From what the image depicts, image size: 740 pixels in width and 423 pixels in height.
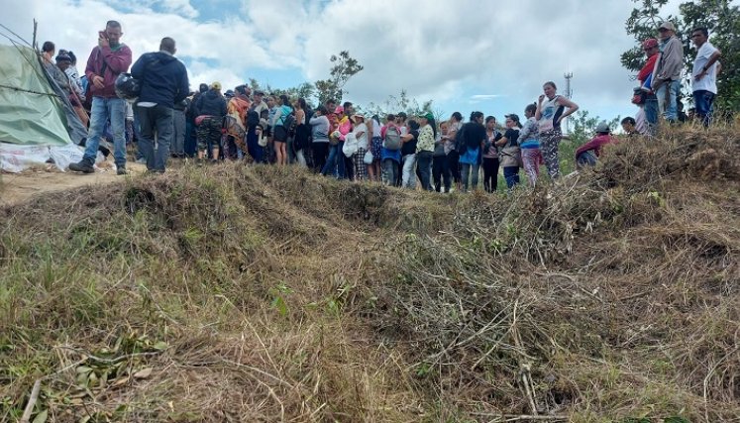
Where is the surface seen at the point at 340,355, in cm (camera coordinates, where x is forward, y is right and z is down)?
(285, -18, 89)

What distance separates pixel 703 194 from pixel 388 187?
4001mm

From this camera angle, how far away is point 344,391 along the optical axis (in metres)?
2.42

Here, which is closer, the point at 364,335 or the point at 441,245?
the point at 364,335

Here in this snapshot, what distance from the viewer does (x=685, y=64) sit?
30.2ft

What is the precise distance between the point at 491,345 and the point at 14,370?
258 centimetres

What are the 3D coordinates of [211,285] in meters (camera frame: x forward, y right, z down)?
(3.67, -1.27, 0.59)

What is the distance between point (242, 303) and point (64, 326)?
131 centimetres

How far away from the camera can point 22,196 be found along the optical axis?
14.8 ft

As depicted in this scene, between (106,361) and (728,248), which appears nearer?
(106,361)

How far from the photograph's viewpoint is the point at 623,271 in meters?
3.91

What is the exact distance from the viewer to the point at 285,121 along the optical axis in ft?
26.2

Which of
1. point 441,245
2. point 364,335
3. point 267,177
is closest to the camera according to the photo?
point 364,335

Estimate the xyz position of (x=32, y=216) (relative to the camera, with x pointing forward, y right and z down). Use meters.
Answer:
(3.79, -2.79, 0.04)

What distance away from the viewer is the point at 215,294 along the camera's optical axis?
3.50 meters

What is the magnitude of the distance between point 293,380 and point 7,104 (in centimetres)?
703

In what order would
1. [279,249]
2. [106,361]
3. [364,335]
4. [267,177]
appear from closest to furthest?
1. [106,361]
2. [364,335]
3. [279,249]
4. [267,177]

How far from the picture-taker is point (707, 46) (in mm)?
5289

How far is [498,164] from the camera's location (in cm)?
760

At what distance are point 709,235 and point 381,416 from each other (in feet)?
10.6

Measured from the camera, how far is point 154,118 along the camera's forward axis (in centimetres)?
543

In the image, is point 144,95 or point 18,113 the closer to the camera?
point 144,95

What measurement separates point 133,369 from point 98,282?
0.76 m
